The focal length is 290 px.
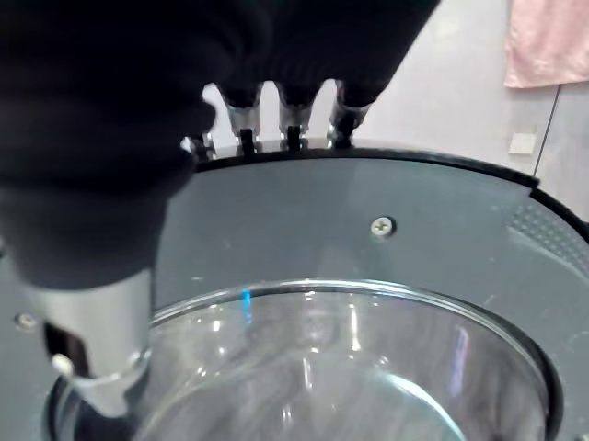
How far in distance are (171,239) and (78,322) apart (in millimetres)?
54

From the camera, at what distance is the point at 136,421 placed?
0.201m

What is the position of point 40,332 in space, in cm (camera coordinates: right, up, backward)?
(-11.6, -4.5, -13.5)

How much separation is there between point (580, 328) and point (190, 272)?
0.600ft

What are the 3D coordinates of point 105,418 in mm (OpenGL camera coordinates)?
(-123, -122, -194)

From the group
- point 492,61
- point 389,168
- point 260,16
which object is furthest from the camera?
point 492,61

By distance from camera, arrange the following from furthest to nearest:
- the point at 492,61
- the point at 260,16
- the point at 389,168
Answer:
the point at 492,61 > the point at 389,168 > the point at 260,16

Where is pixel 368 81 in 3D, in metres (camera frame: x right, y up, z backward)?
(0.022, 0.044, -0.081)

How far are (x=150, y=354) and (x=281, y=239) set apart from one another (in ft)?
0.302

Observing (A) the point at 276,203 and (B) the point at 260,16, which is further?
(A) the point at 276,203

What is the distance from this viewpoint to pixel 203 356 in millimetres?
182

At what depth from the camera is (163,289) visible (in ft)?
0.455

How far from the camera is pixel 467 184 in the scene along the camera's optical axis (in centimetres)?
11.3

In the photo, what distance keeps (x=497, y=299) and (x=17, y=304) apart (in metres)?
0.221

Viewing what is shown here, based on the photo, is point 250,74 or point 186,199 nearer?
point 250,74

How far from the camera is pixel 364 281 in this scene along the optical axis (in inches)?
5.48

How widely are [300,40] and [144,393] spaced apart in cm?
22.3

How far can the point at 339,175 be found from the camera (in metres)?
0.115

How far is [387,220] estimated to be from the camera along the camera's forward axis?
0.124 metres

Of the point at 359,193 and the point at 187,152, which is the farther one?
the point at 359,193

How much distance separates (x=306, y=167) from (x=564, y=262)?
11.6 centimetres

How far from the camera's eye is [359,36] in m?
0.068

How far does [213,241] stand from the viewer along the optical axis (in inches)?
5.03
